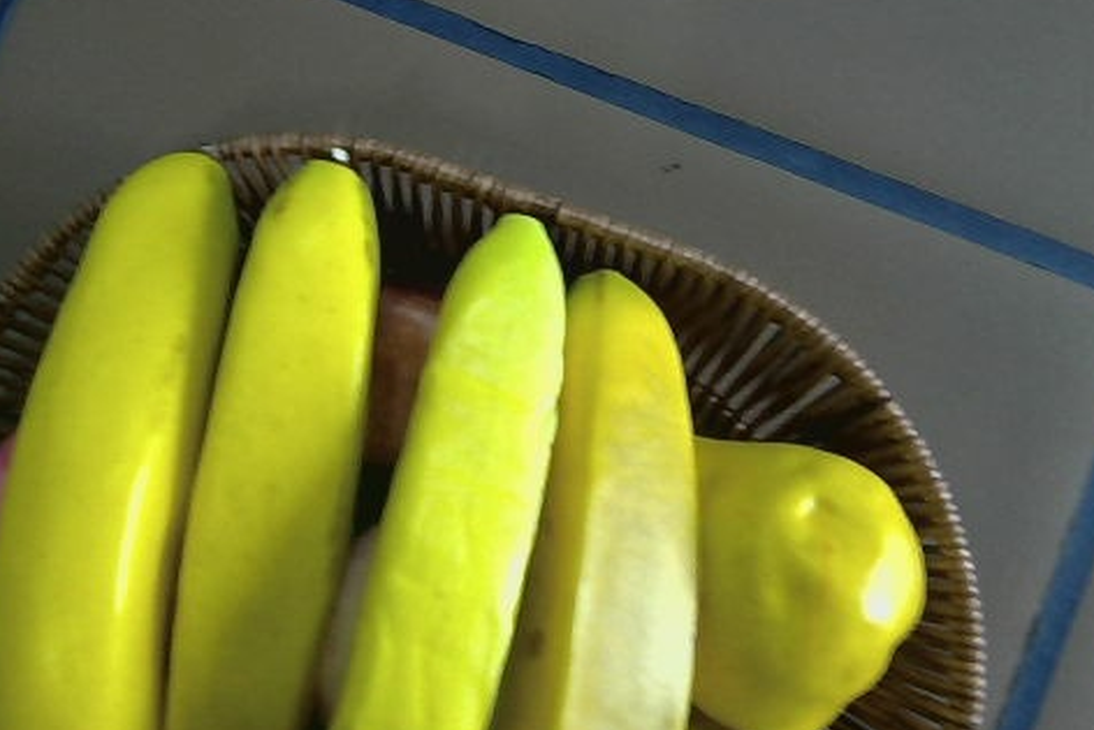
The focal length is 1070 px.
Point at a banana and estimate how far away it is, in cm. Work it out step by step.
Position in the image: (121, 388)
Edge pixels: (12, 462), (186, 489)
Size in the image = √((186 - 12)² + (489 - 462)²) = 176 px
Actual size ≈ 4.2 cm
Distance from the camera = focal length × actual size / size in the image = 1070 × 4.2 / 176 = 25.5 cm
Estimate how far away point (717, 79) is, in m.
0.356
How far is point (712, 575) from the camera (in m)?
0.263
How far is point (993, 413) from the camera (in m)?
0.336
